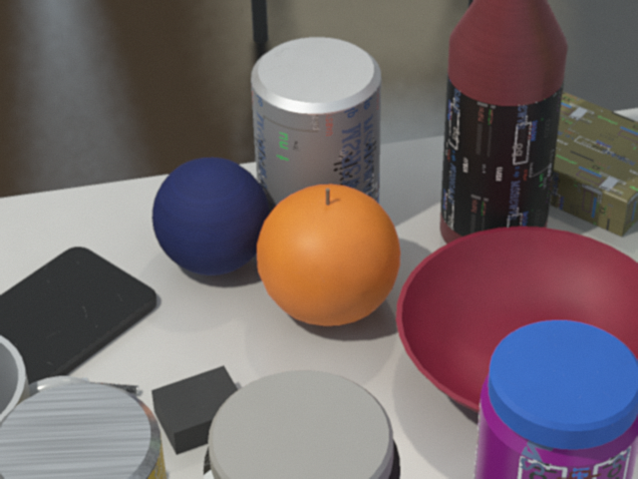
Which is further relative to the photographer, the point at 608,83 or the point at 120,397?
the point at 608,83

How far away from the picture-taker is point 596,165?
0.878m

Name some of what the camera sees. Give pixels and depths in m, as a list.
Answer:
- can (316, 118): 0.793 m
- box (596, 166): 0.877 m

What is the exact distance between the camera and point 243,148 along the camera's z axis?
7.635ft

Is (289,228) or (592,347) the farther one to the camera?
(289,228)

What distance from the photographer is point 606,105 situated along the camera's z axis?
7.875 feet

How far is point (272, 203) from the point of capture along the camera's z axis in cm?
84.8

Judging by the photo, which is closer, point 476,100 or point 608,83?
point 476,100

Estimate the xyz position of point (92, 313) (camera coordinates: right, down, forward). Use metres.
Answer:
(-0.129, 0.042, 0.815)

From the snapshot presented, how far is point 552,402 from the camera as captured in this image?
577 mm

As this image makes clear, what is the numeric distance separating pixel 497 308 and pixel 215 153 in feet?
5.032

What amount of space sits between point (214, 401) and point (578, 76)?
182.3cm

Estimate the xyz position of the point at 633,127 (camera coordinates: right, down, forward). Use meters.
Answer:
(0.198, -0.071, 0.906)

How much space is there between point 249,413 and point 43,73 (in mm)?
1956

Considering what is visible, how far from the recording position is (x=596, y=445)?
57.6 centimetres

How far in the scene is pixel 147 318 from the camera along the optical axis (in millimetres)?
823

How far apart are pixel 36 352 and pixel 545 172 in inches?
11.99

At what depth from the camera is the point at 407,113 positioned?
2392mm
